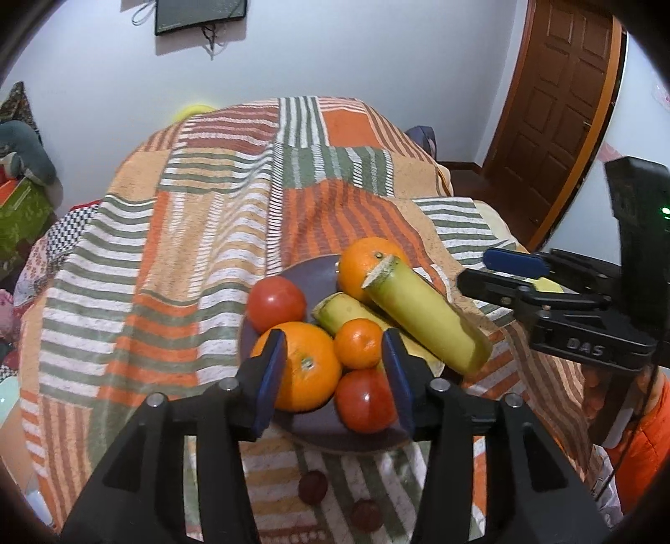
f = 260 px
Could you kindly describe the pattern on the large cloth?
It has a patchwork of stripes in green, orange, white and tan.
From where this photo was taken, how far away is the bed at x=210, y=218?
About 311 mm.
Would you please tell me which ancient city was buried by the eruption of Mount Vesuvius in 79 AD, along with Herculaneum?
Pompeii
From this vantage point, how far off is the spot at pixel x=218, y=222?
About 310 mm.
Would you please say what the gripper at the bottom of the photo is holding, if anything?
Nothing, its jaws are open.
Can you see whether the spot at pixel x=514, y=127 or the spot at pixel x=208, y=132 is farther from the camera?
The spot at pixel x=514, y=127.
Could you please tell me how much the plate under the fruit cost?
I can't tell the plate's price from the photo.
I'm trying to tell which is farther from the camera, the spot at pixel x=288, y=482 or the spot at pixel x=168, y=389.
The spot at pixel x=168, y=389.
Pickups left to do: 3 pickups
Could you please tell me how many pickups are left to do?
3 pickups
